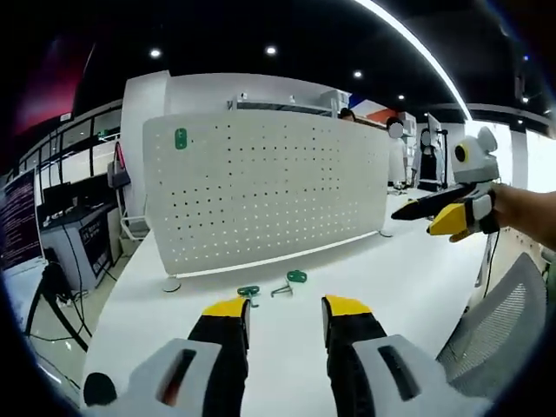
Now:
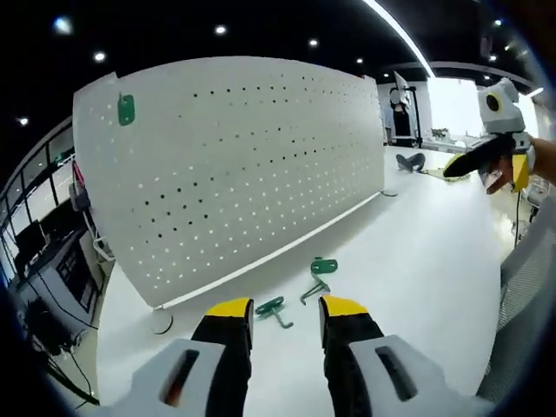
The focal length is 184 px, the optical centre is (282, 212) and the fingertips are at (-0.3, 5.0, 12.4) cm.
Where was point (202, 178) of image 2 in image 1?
[225, 196]
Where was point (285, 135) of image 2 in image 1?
[292, 173]
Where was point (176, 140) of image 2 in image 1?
[211, 167]
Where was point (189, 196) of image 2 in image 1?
[214, 206]
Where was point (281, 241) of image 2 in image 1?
[275, 252]
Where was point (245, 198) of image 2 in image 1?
[252, 215]
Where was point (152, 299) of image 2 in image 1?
[170, 268]
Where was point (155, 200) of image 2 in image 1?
[190, 203]
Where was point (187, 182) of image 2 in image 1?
[214, 196]
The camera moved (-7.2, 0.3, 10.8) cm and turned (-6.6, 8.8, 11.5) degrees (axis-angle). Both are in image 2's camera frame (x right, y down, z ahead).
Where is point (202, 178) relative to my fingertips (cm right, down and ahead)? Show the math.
Match in image 1: (225, 196)
Lens distortion: too large to triangulate
Depth ≈ 24.2 cm
Right of the camera ≈ -11.5 cm
Down from the camera ≈ -4.9 cm
Offset = (right, down, depth) − fingertips = (-11.5, -4.9, 24.2) − (-0.3, 5.0, 12.4) = (-11.2, -9.9, 11.8) cm
If I closed now, would that point be between the fingertips? no
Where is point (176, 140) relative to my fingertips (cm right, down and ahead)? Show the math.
Match in image 1: (211, 167)
Lens distortion: too large to triangulate
Depth ≈ 20.5 cm
Right of the camera ≈ -14.4 cm
Down from the camera ≈ -9.8 cm
Offset = (right, down, depth) − fingertips = (-14.4, -9.8, 20.5) − (-0.3, 5.0, 12.4) = (-14.1, -14.8, 8.1) cm
If I closed now, would that point be between the fingertips? no
